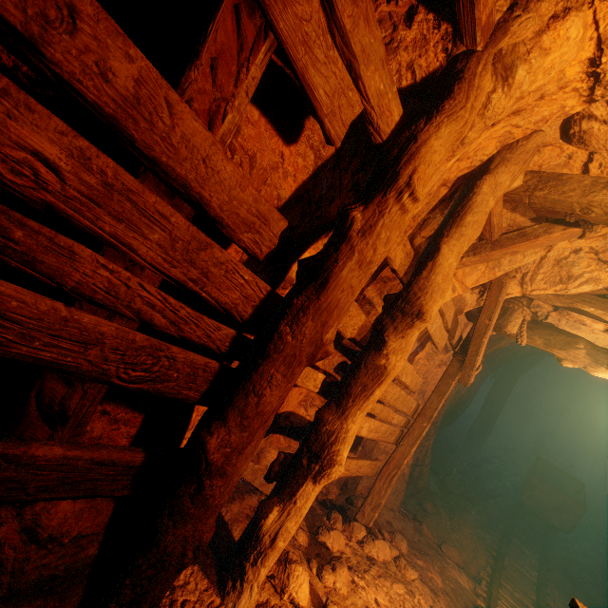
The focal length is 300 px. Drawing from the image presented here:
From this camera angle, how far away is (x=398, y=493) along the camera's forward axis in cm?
587

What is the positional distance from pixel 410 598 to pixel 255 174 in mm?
4728

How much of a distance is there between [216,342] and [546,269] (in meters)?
4.16

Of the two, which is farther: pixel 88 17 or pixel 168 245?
pixel 168 245

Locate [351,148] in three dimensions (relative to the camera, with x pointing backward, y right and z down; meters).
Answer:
(-1.91, 0.30, -0.98)

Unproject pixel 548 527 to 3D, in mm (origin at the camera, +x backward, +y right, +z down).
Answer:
(-6984, 5620, 5140)

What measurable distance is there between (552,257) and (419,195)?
316cm

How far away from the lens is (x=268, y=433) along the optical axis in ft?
11.3

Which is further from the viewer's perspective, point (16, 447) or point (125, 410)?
point (125, 410)

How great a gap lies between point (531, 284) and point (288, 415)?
3.54m

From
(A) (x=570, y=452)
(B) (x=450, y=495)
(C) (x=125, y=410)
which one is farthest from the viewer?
(A) (x=570, y=452)

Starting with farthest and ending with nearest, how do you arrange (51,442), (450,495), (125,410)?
(450,495) > (125,410) > (51,442)

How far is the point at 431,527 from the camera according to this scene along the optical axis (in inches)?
252

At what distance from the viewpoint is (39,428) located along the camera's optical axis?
119 centimetres

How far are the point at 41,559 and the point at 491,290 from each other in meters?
4.43

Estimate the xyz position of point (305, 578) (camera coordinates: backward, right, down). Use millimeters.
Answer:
(-2602, 12, 2345)

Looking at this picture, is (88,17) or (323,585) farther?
(323,585)

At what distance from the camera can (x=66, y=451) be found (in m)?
1.22

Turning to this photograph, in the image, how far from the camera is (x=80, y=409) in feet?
4.17

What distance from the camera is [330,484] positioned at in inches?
198

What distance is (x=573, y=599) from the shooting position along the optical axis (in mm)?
1762

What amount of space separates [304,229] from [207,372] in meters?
1.09

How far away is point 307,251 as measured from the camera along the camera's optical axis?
7.14ft
